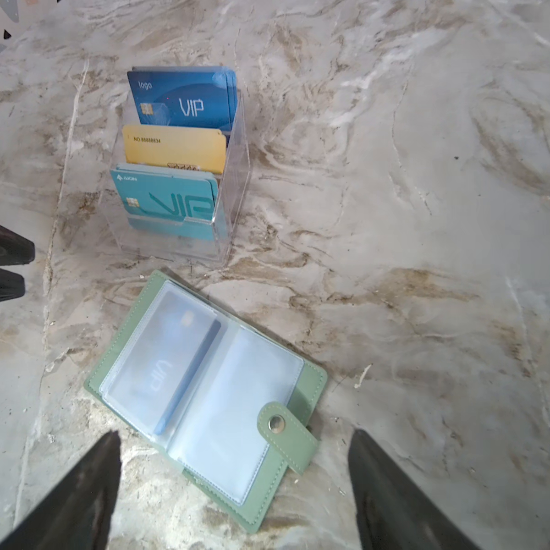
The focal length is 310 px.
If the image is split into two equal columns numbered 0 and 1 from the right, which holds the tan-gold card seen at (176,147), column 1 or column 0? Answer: Column 1
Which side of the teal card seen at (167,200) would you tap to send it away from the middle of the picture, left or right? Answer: Right
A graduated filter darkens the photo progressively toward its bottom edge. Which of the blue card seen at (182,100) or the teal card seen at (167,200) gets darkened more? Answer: The teal card
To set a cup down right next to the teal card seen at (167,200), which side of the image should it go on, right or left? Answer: Left
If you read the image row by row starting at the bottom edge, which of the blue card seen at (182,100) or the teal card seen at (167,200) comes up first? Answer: The teal card
